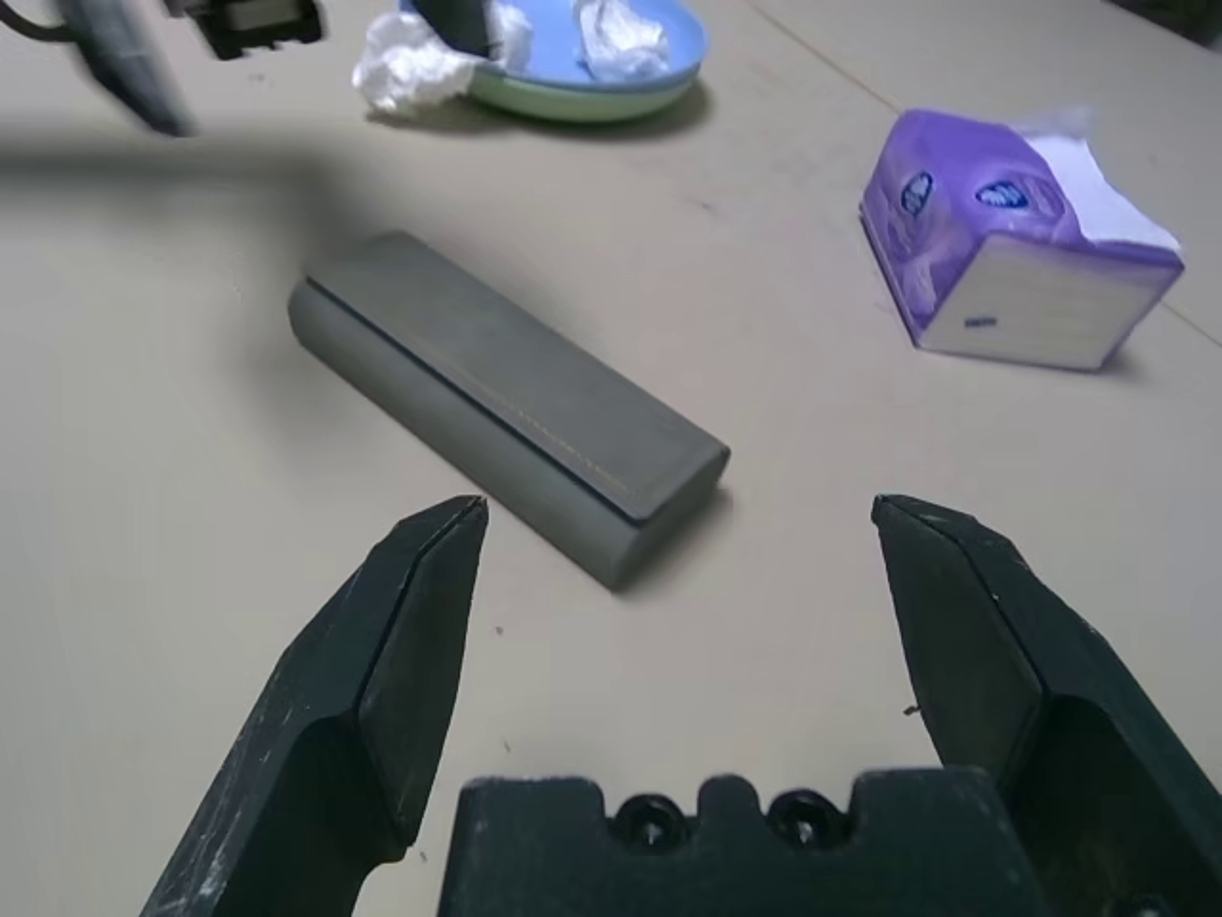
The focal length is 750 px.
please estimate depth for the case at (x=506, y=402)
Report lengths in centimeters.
It's about 23.1 cm away.

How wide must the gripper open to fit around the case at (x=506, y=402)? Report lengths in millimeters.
57 mm, roughly.

